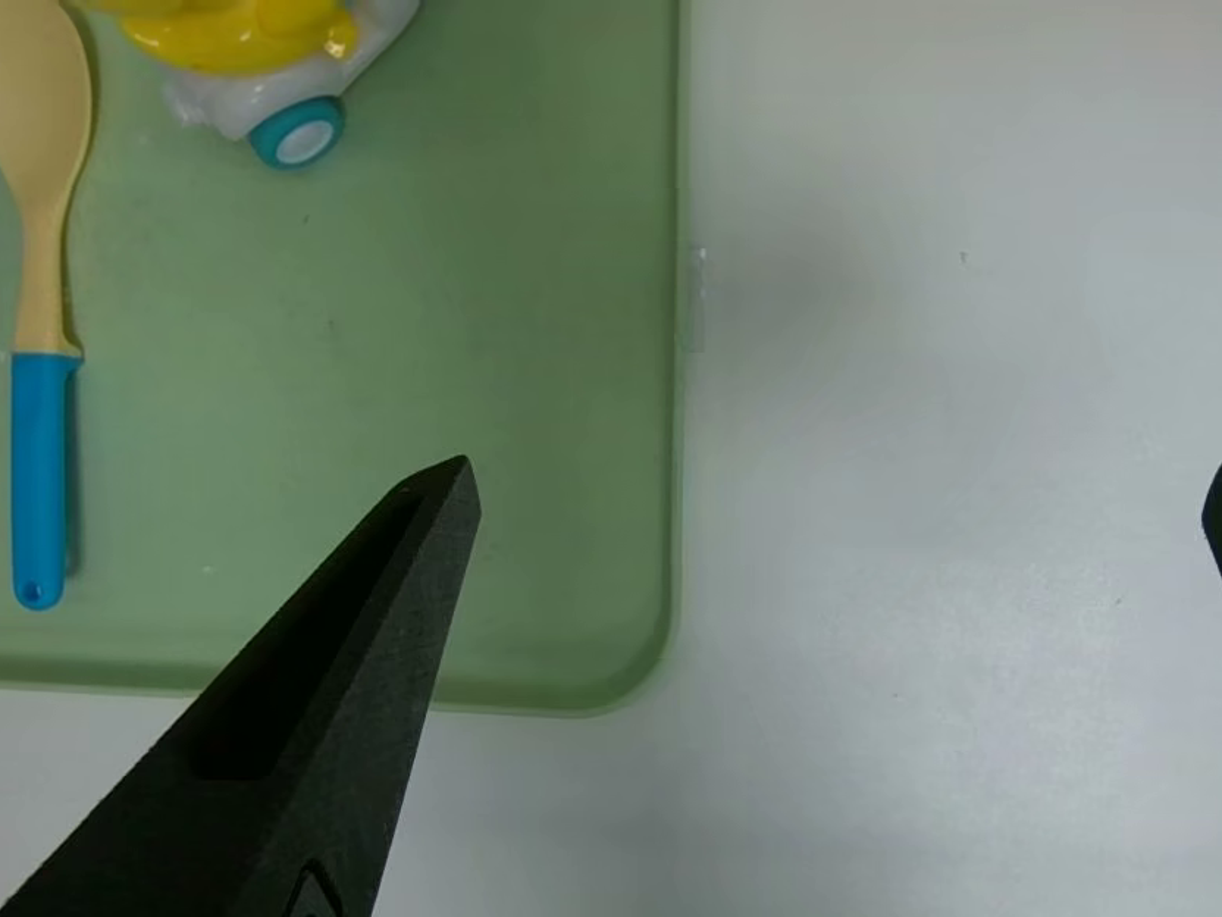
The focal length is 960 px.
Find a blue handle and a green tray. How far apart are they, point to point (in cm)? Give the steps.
Blue handle: at (38, 369), depth ≈ 28.2 cm
Green tray: at (359, 318), depth ≈ 28.8 cm
Gap across the image ≈ 9.5 cm
Depth gap = 28.8 - 28.2 = 0.6 cm
Distance = sqrt(gap across the image^2 + depth gap^2) = sqrt(9.5^2 + 0.6^2) = 9.5 cm
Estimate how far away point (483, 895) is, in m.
0.313
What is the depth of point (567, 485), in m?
0.291
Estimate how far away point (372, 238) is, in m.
0.284
